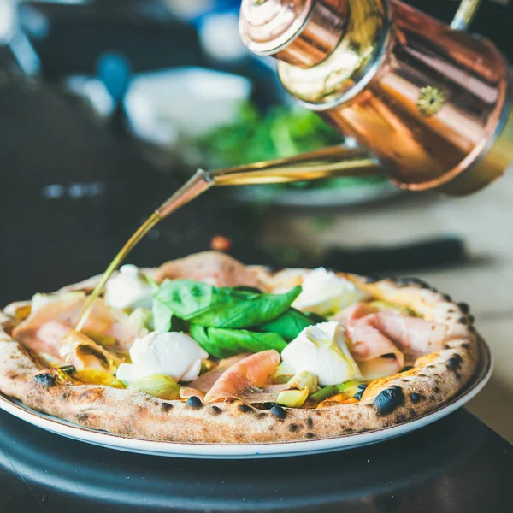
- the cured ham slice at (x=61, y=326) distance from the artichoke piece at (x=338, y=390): 18.9 cm
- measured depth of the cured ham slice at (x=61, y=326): 73.4 cm
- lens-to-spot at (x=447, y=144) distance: 76.0 cm
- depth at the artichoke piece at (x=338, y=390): 67.1 cm
